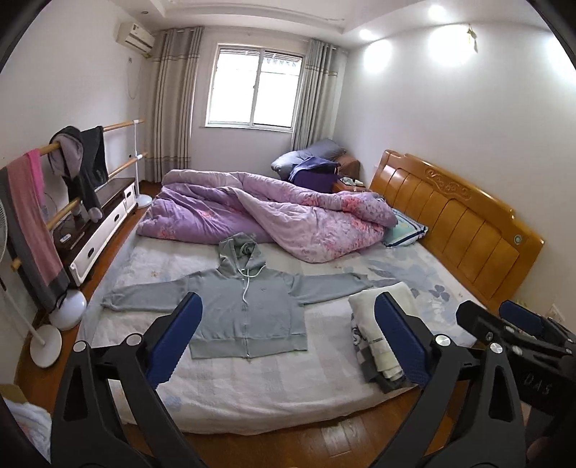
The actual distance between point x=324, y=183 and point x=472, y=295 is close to 1.99 m.
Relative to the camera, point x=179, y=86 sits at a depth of 2.35 m.
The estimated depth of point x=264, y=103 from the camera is 3.00 m.
